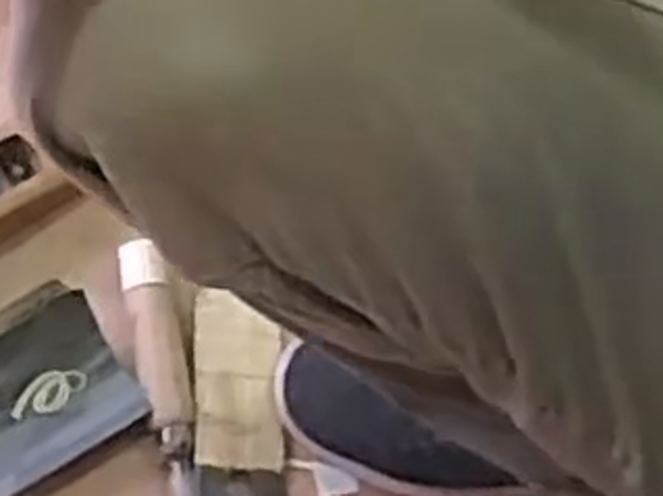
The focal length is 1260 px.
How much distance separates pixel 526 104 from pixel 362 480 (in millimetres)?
392

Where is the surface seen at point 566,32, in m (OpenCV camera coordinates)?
(0.068, -0.064, 0.375)

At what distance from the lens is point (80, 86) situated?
32.5cm

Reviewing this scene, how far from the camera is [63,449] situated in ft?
2.23

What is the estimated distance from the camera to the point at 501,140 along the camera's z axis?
0.36 m

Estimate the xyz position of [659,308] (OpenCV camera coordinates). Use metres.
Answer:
(0.099, 0.018, 0.406)

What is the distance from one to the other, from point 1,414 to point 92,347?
2.51 inches

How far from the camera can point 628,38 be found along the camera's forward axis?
397 mm

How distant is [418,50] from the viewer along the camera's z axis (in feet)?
1.13

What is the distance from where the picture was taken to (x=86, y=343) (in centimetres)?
71.6

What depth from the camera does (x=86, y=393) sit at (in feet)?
2.27

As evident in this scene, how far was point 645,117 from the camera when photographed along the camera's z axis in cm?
38.9

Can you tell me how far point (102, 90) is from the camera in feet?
1.06

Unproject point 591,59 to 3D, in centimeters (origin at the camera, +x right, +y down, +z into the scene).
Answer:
(7.6, -5.6, 37.9)
